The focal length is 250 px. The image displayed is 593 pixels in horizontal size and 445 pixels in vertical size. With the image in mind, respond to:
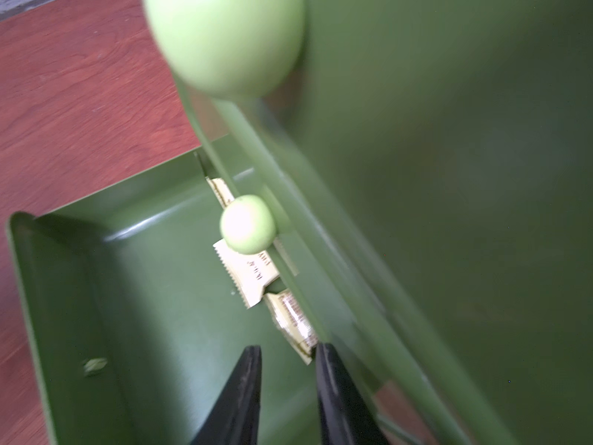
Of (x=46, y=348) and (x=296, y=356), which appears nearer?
(x=46, y=348)

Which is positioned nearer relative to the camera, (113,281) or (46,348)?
(46,348)

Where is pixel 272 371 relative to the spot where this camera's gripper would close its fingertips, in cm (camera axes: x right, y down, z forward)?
(-1.6, 4.5, 7.5)

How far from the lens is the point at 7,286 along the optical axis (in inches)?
7.05

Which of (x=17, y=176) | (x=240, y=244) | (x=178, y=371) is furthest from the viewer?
(x=17, y=176)

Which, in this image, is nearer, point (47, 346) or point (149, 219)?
point (47, 346)

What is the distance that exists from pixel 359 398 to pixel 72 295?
0.19 metres

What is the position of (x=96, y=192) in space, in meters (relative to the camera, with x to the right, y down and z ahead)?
(-0.150, -0.021, 0.184)

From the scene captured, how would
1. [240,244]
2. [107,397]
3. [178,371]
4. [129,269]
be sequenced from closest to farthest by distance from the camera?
[240,244], [107,397], [178,371], [129,269]

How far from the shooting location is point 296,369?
0.565ft

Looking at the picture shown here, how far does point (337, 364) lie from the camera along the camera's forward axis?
84mm

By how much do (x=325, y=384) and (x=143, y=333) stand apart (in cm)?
15.4

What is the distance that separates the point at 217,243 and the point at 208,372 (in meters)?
0.09

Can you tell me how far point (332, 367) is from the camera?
3.20 inches

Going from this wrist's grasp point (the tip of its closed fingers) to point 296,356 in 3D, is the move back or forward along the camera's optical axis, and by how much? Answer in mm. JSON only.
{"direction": "forward", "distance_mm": 79}

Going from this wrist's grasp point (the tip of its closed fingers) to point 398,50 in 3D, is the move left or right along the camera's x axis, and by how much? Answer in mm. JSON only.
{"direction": "right", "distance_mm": 16}

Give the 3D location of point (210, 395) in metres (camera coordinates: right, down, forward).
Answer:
(-0.057, 0.106, 0.164)

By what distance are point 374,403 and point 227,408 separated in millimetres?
54

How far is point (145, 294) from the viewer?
185mm

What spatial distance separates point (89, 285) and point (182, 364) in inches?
3.51

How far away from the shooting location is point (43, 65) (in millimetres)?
265

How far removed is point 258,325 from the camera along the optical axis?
0.593 ft

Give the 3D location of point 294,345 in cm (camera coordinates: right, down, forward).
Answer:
(-0.2, 7.9, 17.2)

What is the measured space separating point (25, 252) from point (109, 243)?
0.177 feet

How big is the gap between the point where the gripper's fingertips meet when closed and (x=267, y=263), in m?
0.09

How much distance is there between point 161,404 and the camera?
0.527 ft

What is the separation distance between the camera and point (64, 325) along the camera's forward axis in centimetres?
14.0
